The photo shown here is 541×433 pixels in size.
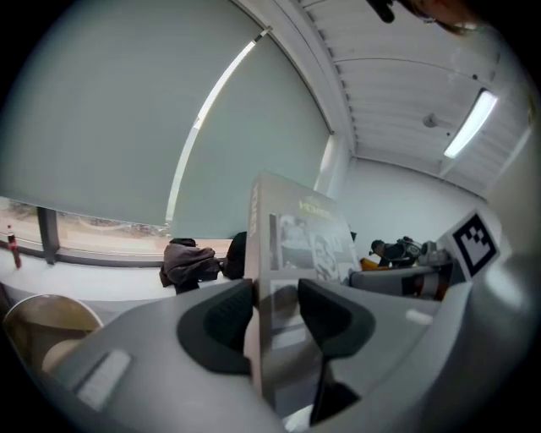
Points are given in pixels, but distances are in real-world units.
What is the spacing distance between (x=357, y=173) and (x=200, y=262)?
3.134 meters

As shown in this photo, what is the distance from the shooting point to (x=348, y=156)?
2344mm

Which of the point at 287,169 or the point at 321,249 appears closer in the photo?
the point at 321,249

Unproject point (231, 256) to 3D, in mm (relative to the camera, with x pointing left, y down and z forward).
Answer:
(334, 303, 922)

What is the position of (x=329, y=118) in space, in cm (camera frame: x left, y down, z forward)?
(-83.5, -151.4, 158.9)

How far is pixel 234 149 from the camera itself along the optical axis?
2.665ft

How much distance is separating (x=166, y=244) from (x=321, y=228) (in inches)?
42.18

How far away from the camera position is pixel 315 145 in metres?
1.605

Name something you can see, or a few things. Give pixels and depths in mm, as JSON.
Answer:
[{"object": "book", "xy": [297, 228], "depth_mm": 129}]

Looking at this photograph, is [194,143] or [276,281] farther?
[194,143]

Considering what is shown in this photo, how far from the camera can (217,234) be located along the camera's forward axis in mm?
929

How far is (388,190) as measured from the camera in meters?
2.046

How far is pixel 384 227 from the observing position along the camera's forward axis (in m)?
2.036

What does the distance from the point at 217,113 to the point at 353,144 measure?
254.1cm

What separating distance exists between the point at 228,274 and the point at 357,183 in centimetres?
287.6

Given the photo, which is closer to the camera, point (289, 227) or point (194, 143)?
point (289, 227)

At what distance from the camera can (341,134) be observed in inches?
71.02

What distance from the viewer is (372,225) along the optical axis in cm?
218.0
